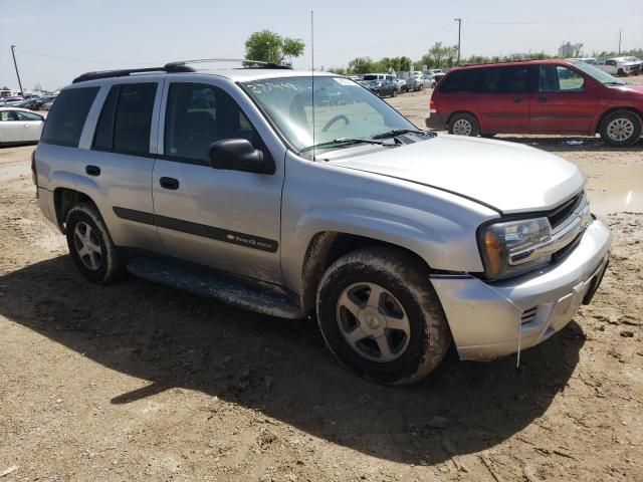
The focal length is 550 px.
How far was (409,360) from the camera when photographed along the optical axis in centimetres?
295

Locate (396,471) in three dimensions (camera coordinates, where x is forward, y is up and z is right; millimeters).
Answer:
(2479, -1044, 339)

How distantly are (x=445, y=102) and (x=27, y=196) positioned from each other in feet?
28.2

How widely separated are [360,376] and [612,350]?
1585 mm

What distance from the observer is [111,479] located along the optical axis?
252cm

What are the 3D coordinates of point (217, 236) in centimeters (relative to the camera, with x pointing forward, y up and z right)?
(367, 3, -70)

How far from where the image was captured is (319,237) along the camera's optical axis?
10.5 ft

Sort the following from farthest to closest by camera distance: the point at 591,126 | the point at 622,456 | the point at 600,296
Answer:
the point at 591,126, the point at 600,296, the point at 622,456

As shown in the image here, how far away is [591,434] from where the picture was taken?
8.73 ft

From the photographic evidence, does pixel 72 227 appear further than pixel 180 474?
Yes

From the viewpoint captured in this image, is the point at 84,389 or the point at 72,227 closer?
the point at 84,389

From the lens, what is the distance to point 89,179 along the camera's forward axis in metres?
4.50

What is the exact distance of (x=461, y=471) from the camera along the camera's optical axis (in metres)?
2.47

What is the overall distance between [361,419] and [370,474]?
409 millimetres

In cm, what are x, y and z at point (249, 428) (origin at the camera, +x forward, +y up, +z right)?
(285, -98, -37)

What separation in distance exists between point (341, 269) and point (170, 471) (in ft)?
4.36

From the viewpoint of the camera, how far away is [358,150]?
11.4ft

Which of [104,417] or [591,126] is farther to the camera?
[591,126]

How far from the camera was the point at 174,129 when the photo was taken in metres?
3.93

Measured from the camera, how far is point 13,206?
27.2ft

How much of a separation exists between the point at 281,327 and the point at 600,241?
2.15 meters

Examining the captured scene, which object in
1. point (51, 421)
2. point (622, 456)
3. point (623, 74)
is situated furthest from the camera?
point (623, 74)

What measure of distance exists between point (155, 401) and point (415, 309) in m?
1.56
